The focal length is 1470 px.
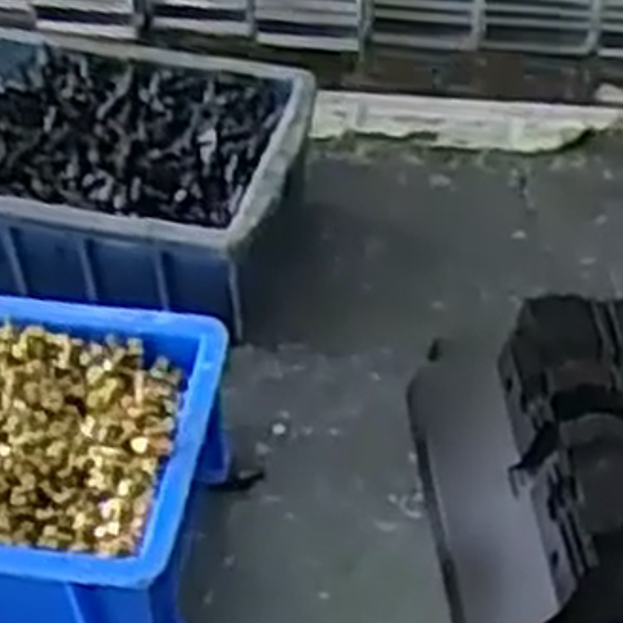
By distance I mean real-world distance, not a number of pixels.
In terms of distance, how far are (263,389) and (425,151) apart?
14.4cm

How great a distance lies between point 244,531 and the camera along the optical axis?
458 millimetres

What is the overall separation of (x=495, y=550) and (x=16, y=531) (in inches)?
5.48

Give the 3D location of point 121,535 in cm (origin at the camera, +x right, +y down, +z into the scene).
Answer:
(-5.2, 6.1, 39.7)

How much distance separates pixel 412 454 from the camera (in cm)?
47.7

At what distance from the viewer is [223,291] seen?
496mm

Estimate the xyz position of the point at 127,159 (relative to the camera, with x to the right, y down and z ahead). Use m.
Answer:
(-0.065, -0.053, 0.528)

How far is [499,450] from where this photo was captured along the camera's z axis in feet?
1.503

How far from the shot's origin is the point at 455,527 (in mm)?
445

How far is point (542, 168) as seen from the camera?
58.2 cm

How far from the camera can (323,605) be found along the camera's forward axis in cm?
43.5

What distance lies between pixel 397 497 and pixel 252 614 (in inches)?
2.46

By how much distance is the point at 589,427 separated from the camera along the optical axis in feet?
1.443

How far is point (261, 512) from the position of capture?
46.3 cm

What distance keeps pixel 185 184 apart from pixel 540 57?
19.8 cm

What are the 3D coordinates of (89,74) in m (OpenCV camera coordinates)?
(-0.081, -0.086, 0.552)
